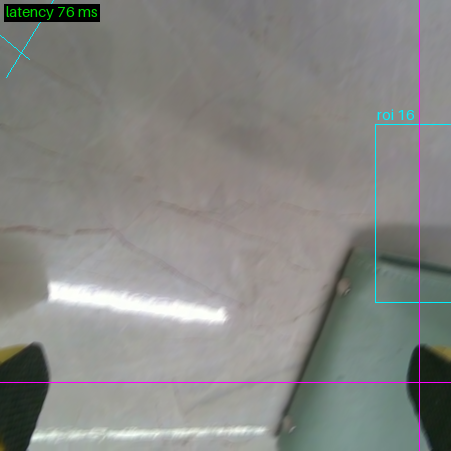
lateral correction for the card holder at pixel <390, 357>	right 7.0 cm
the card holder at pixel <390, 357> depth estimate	15.7 cm
